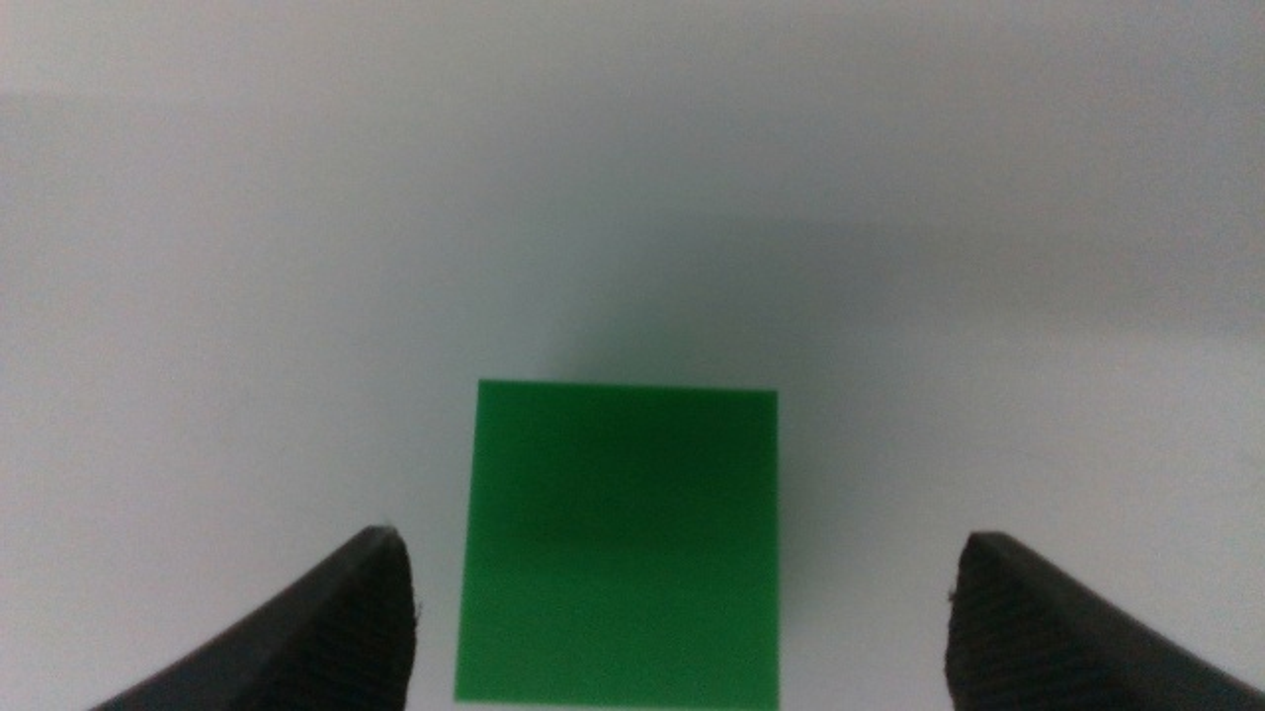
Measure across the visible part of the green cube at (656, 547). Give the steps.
Physical span ≈ 4.9 cm
Opposite edges: (468, 541), (778, 552)
Span in pixels = √((778 − 468)² + (552 − 541)²) = 310 px
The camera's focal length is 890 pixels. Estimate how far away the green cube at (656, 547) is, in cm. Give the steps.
Depth = focal length × physical span / span in pixels = 890 × 4.9 / 310 = 14.1 cm
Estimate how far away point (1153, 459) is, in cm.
18.9
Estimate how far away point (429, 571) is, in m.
0.185
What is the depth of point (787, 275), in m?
0.199
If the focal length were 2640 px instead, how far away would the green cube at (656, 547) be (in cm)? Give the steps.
Depth = focal length × physical span / span in pixels = 2640 × 4.9 / 310 = 41.7 cm
